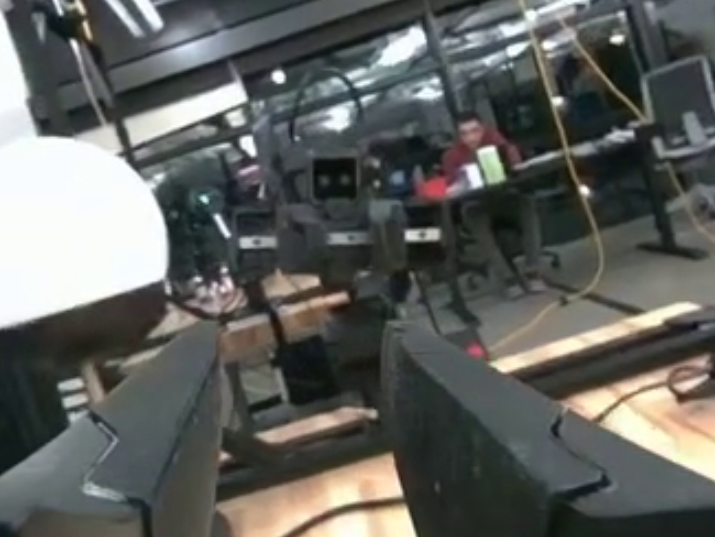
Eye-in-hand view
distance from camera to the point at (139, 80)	189.8 inches
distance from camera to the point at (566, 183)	200.6 inches
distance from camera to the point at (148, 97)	190.2 inches
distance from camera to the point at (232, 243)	23.7 inches
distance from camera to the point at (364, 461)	30.1 inches
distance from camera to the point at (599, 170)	199.6 inches
